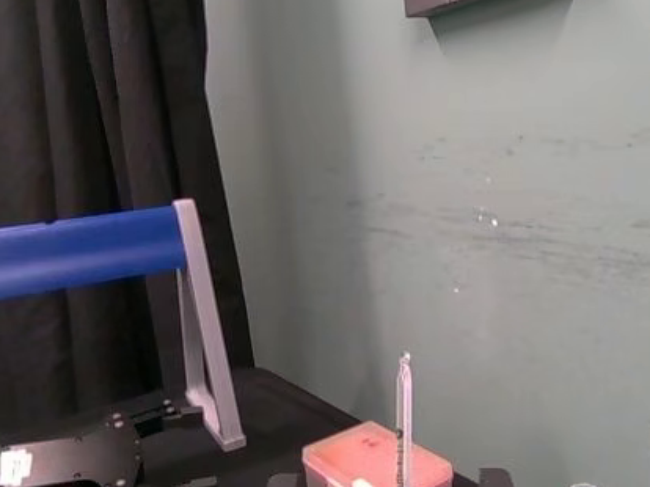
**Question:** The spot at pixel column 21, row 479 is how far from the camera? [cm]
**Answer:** It's 43.2 cm away.

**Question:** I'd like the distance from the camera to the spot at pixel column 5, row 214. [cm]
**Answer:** The depth is 120.4 cm.

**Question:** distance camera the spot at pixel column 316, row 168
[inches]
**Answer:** Its depth is about 48.1 in.

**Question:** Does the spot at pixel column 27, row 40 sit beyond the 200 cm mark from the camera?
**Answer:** No.

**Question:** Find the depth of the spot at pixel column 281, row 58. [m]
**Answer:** Roughly 1.255 m from the viewpoint.

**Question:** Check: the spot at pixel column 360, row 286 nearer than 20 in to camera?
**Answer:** No.

